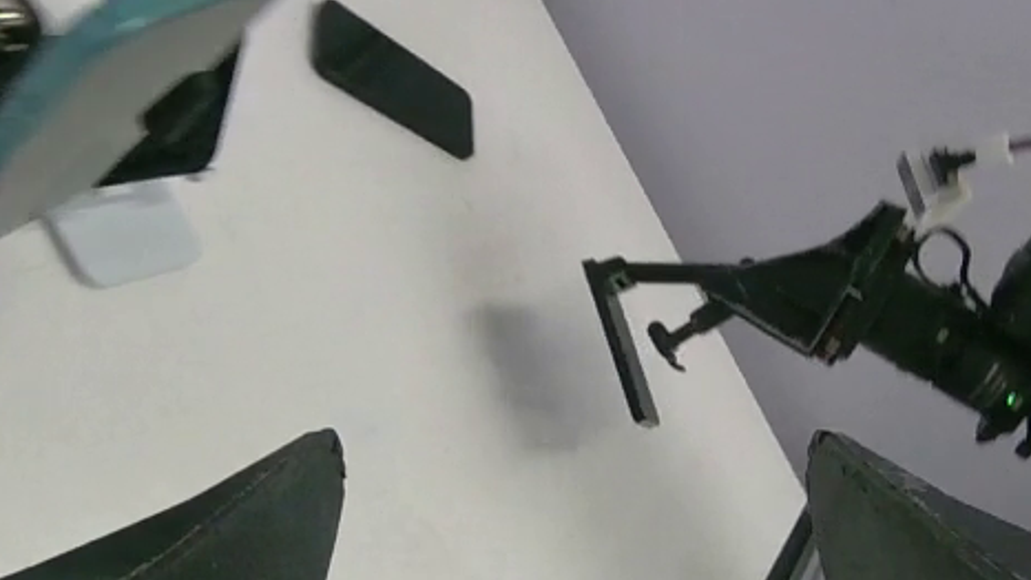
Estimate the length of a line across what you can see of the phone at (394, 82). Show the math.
Physical span ≈ 14.5 cm
Edge pixels: (313, 28), (473, 135)
Span in pixels = sqrt((473 - 313)^2 + (135 - 28)^2) = 192 px
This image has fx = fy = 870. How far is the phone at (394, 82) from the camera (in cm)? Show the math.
Depth = focal length * physical span / span in pixels = 870 * 14.5 / 192 = 65.7 cm
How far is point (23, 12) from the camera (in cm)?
23.7
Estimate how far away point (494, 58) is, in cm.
78.0
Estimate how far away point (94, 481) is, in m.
0.378
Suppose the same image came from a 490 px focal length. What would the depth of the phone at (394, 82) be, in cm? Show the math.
Depth = focal length * physical span / span in pixels = 490 * 14.5 / 192 = 37.0 cm
